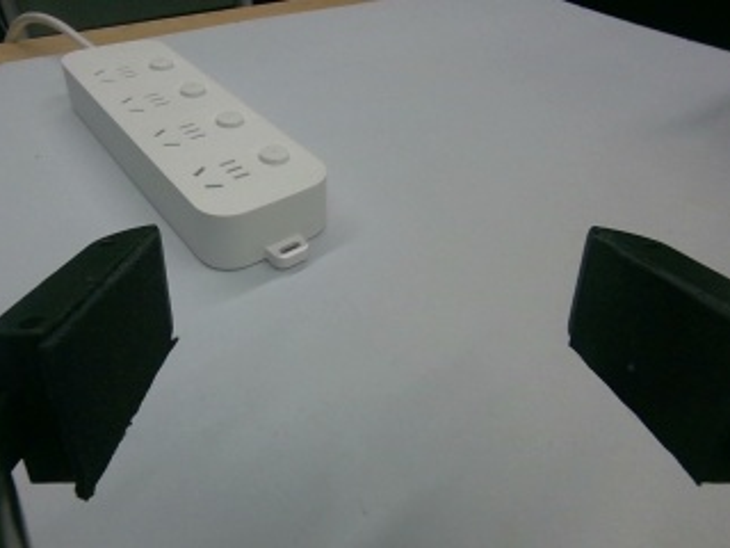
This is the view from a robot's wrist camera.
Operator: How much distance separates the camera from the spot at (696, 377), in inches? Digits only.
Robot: 3.0
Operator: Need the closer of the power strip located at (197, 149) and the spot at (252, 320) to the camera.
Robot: spot at (252, 320)
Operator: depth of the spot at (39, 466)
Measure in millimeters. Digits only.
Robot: 67
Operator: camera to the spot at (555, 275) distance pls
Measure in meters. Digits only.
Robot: 0.245
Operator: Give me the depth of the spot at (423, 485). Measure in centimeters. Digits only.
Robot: 15.9
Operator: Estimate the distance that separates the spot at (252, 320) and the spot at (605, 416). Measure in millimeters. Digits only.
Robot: 140
